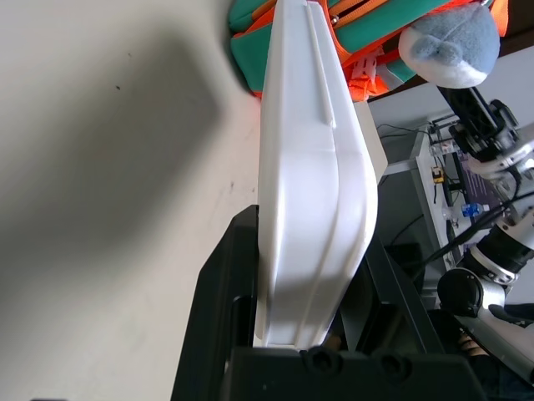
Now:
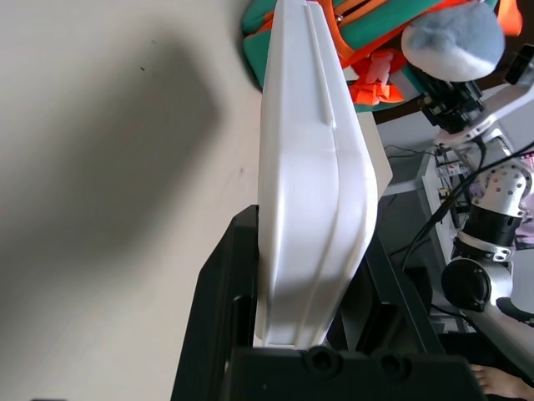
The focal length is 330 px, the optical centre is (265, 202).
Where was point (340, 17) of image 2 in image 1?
[335, 18]
